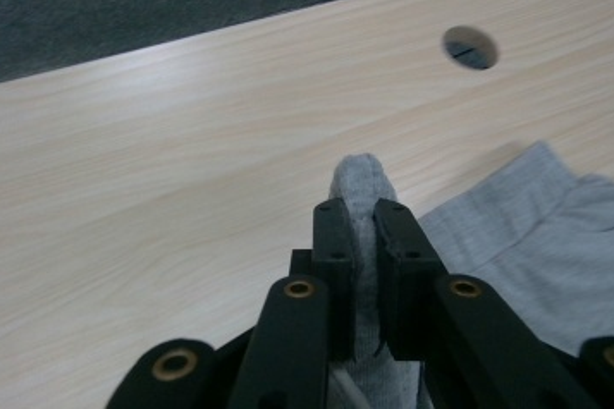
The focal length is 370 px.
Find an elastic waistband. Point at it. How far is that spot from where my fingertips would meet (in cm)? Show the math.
Where the fingertips would meet: pixel (360, 227), depth: about 11.4 cm
Elastic waistband: pixel (482, 222), depth: about 24.6 cm
Ahead = object depth - fingertip depth = 24.6 - 11.4 = 13.2 cm
Right of the fingertips: about 9.2 cm
Down from the fingertips: about 0.5 cm
Distance = sqrt(ahead^2 + right^2 + down^2) = sqrt(13.2^2 + 9.2^2 + 0.5^2) = 16.1 cm
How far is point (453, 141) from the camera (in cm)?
27.3
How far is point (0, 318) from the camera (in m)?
0.188
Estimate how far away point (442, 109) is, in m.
0.284
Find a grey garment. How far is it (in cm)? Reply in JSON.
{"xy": [578, 243], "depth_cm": 25.4}
